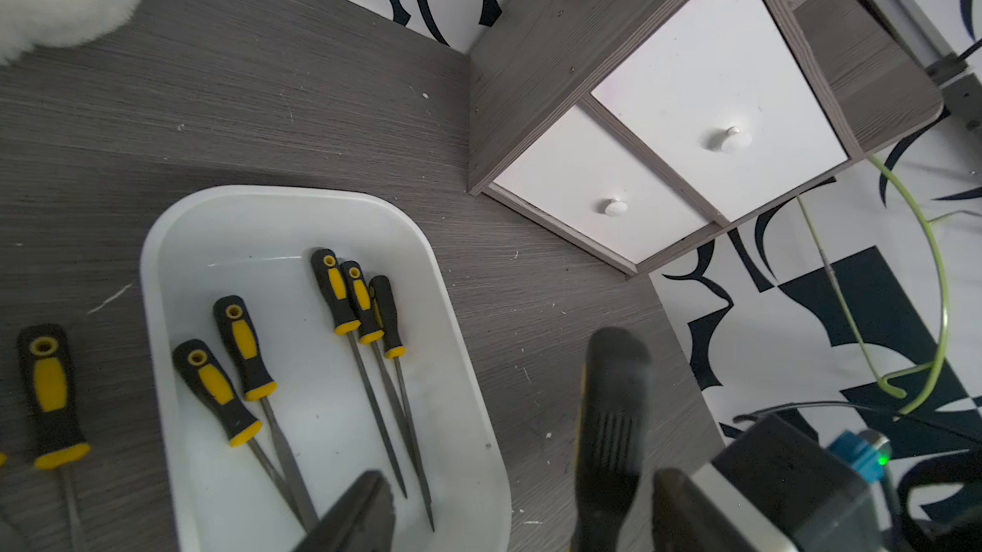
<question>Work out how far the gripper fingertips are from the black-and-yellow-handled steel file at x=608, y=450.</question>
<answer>Roughly 1.0 inches.</answer>
